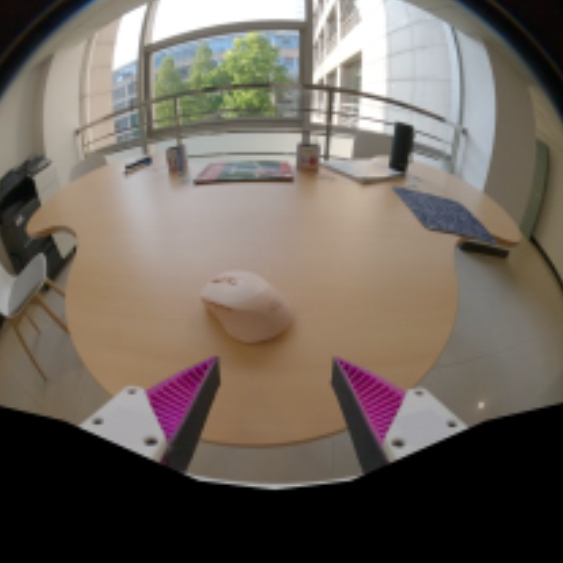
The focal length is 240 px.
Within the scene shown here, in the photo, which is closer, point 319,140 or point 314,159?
point 314,159

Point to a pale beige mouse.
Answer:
(246, 305)

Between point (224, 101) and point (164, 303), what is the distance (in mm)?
2008

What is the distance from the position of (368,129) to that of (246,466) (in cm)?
246.7

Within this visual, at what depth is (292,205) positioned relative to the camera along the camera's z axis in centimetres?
48.3

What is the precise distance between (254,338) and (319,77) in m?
2.105

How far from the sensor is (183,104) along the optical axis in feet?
4.939

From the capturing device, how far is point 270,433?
173mm

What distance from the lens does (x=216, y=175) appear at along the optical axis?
2.016 feet

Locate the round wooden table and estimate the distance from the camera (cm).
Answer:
[134,257], 34.5 cm

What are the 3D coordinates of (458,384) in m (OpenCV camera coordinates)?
(0.931, 0.551, 0.883)

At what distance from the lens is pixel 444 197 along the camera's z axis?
2.103 ft

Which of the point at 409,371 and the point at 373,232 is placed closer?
the point at 409,371

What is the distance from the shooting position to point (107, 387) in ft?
0.592

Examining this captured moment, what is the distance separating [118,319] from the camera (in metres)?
0.249

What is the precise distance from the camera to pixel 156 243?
37.4cm

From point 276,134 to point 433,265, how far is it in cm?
186.7

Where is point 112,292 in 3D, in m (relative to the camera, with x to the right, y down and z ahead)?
(-0.245, 0.018, 0.283)

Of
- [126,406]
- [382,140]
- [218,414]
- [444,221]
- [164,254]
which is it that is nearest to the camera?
[126,406]

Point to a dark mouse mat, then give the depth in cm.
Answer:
(444, 213), 52.4 cm
